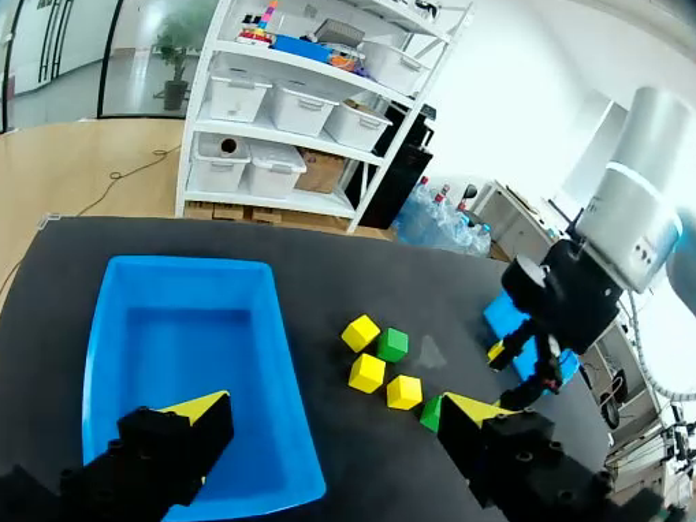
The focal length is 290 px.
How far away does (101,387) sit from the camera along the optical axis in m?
0.15

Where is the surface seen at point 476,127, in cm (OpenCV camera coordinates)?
(110.2, -116.8, 211.6)

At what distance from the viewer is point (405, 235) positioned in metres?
2.09

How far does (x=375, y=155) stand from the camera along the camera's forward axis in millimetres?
1623

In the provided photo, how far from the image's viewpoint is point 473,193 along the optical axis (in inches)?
87.61

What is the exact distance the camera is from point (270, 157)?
56.06 inches

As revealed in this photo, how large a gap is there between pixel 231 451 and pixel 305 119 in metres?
1.44

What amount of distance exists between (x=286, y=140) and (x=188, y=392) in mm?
1332

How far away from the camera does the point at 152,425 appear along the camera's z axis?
0.06 m

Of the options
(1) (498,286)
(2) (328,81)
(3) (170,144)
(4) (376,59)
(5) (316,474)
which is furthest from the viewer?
(3) (170,144)

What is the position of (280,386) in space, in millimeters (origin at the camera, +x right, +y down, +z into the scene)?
(-55, 102, 216)

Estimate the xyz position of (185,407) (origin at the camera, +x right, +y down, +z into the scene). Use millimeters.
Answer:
(-53, 47, 74)

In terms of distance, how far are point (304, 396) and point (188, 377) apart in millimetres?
121

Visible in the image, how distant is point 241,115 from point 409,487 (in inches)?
58.26

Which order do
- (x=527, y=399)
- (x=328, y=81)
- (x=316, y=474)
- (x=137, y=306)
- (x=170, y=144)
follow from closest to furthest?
(x=316, y=474), (x=527, y=399), (x=137, y=306), (x=328, y=81), (x=170, y=144)

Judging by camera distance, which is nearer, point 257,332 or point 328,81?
point 257,332

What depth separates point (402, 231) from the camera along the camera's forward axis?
6.920 feet

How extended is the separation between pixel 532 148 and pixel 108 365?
3.33 m

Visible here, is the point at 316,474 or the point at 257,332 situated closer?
the point at 316,474

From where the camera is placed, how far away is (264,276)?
28.0 cm

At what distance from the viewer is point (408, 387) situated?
30.2 centimetres

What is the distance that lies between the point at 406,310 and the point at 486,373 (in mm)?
180

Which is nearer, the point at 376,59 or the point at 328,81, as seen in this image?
the point at 376,59
